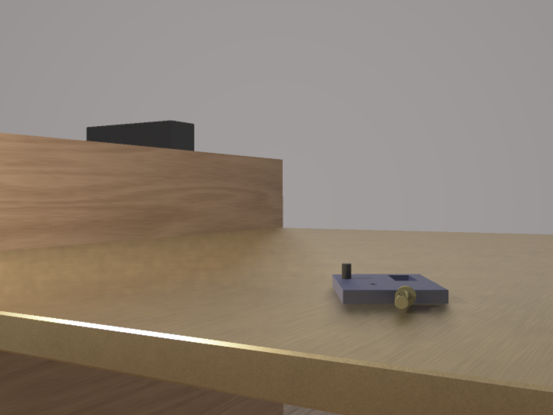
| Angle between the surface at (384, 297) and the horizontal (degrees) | 90° |
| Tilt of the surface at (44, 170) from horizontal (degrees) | 90° |
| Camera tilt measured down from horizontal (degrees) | 1° |
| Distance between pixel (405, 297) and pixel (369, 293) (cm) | 5 cm |
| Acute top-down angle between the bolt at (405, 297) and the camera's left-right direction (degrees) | 73° |
